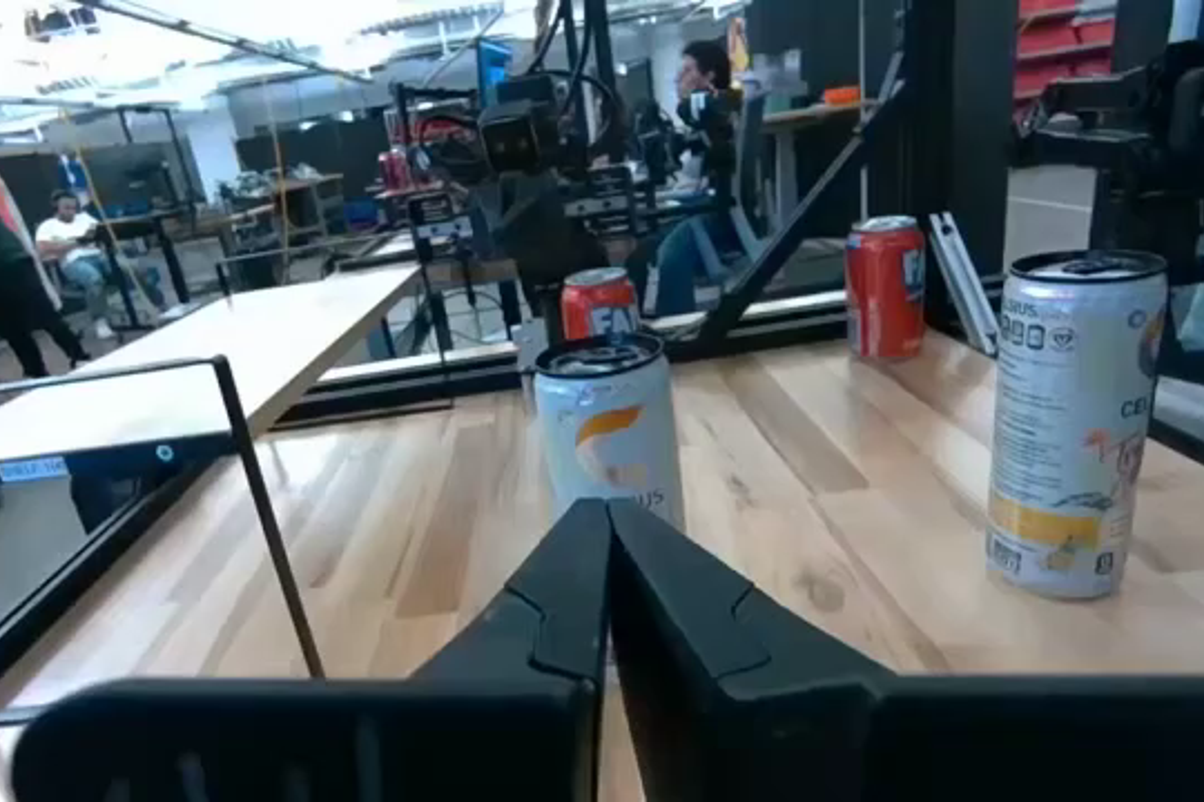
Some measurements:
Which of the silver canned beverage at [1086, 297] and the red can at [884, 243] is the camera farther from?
The red can
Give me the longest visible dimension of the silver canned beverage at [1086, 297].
Roughly 15.9 centimeters
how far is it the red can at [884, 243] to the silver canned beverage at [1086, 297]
Roughly 38.3 centimeters
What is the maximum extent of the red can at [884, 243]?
Roughly 12.8 centimeters
